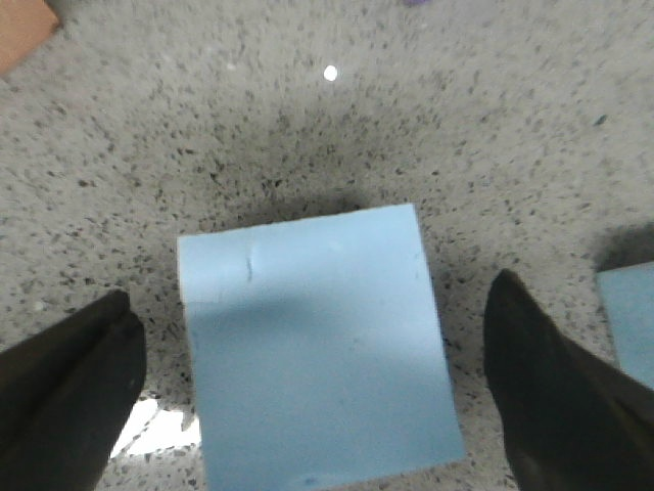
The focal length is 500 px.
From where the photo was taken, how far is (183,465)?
166 millimetres

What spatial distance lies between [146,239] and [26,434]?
0.383 feet

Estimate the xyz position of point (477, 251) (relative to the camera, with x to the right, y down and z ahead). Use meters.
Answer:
(0.055, 0.010, 0.185)

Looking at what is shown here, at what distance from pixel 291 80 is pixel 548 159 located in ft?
0.335

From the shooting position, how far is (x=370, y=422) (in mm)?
116

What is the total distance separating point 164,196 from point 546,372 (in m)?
0.138

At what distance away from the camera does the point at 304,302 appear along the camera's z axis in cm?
11.9

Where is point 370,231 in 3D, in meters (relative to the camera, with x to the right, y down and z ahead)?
(0.010, 0.002, 0.123)

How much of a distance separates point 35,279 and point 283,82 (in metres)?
0.110

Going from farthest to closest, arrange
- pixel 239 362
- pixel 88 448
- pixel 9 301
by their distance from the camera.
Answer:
pixel 9 301 → pixel 239 362 → pixel 88 448

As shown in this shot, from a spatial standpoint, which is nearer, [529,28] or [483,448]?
[483,448]

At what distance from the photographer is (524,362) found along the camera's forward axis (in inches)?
3.47

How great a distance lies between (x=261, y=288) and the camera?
0.388 ft

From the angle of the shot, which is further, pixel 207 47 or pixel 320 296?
pixel 207 47

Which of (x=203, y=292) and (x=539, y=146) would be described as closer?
(x=203, y=292)

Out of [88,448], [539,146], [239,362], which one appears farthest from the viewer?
[539,146]

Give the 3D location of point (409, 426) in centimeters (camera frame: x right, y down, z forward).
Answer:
(1.9, 4.7, 11.6)

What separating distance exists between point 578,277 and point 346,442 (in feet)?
0.387

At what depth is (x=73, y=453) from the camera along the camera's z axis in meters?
0.072

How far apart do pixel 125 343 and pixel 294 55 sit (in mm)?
134

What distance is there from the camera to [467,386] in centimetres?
17.8

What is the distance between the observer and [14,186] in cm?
17.4

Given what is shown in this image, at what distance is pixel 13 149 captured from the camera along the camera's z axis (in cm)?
17.6
